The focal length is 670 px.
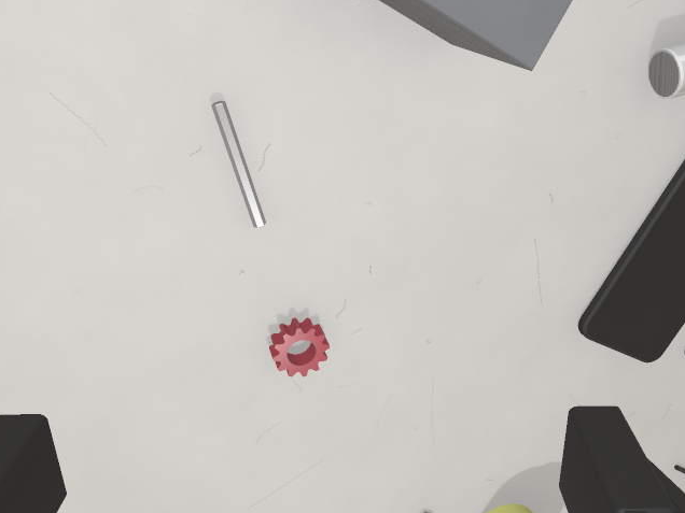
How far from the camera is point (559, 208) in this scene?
378 millimetres

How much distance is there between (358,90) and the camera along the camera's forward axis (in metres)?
0.32

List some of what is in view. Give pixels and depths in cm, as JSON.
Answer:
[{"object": "gear", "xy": [302, 358], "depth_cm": 36.6}]

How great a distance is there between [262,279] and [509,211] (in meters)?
0.14

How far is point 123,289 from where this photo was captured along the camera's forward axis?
1.080 feet

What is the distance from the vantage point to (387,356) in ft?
1.27

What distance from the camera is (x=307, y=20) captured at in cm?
30.0

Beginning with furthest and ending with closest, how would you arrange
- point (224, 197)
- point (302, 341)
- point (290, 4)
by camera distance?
point (302, 341)
point (224, 197)
point (290, 4)

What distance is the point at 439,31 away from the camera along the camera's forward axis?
29.4cm

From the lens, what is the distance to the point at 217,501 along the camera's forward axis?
1.305 ft

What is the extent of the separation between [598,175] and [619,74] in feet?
0.18

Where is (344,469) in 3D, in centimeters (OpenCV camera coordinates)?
(0.1, 13.1, 41.5)

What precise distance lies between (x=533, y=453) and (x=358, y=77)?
288mm

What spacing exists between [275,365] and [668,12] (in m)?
0.28

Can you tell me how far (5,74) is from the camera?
0.914 ft

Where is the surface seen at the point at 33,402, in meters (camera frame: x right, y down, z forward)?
(-0.152, 0.072, 0.341)

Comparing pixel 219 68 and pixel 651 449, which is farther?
pixel 651 449

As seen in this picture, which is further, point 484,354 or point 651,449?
point 651,449
